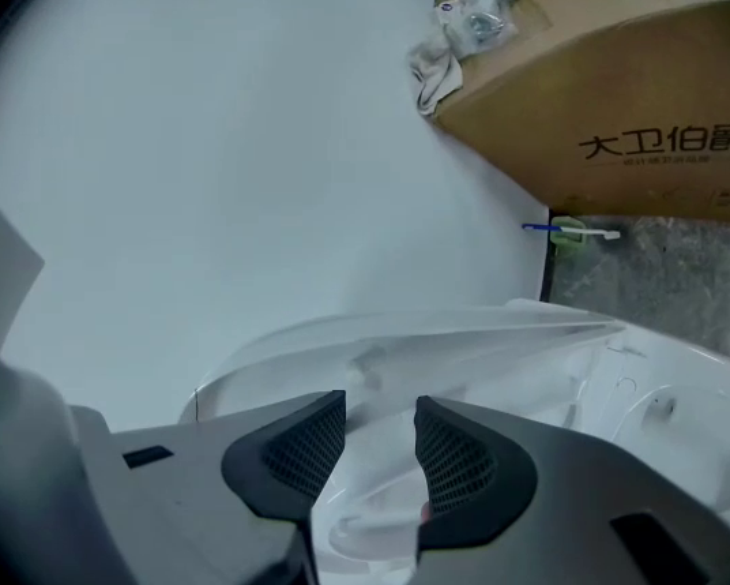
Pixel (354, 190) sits 0.30 metres from the camera.
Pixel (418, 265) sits 0.37 metres from the camera.
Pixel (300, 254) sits 0.29 metres from the camera.
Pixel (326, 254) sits 0.30 metres from the camera.
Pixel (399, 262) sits 0.35 metres from the camera.
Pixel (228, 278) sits 0.26 metres from the camera.
